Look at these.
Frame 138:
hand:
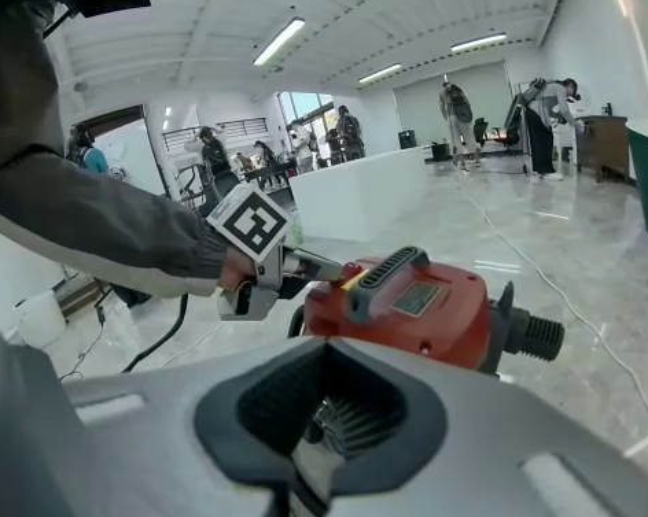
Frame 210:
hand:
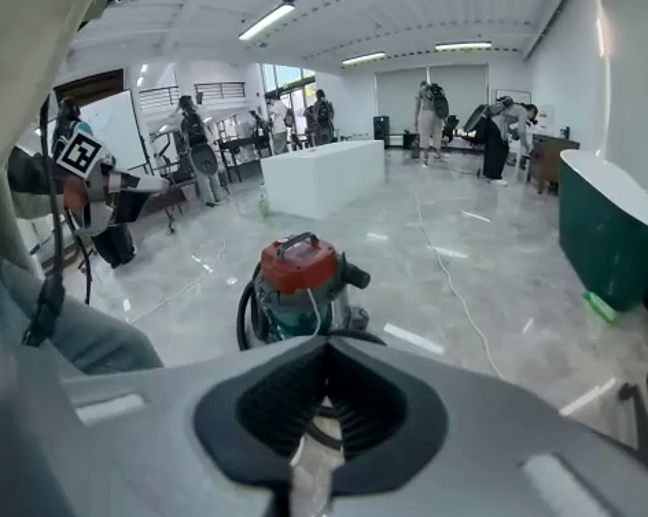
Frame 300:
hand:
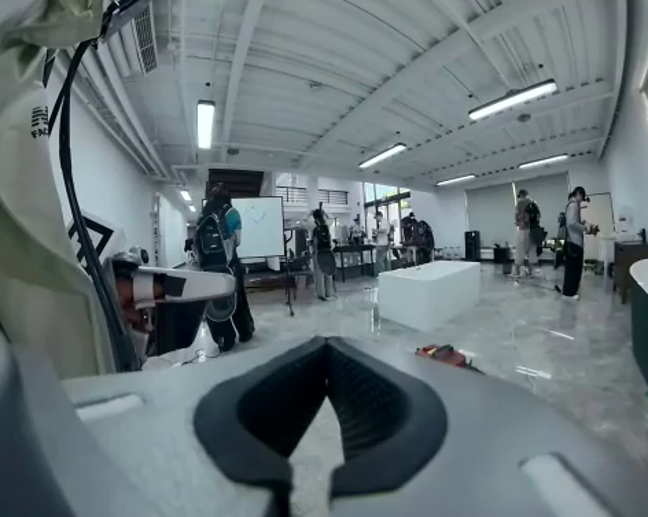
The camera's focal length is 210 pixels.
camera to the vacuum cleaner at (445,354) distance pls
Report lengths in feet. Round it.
around 3 feet

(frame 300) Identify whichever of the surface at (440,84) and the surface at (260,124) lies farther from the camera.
the surface at (260,124)

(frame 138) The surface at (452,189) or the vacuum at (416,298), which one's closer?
the vacuum at (416,298)

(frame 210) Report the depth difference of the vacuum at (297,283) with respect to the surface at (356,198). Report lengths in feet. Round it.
around -5 feet

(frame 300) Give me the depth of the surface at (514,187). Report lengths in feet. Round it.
around 13 feet

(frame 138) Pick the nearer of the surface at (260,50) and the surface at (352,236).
the surface at (352,236)

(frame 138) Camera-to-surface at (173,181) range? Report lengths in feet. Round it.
around 11 feet

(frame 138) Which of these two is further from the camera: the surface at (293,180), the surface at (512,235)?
the surface at (293,180)

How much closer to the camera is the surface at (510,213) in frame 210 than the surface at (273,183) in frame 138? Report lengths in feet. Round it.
9 feet

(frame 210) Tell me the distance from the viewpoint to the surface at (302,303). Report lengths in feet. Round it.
around 2 feet

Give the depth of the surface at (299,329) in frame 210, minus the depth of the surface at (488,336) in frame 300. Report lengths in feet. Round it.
-3 feet

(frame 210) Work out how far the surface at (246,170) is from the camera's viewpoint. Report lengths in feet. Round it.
around 13 feet

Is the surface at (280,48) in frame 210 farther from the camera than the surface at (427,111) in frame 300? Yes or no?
yes

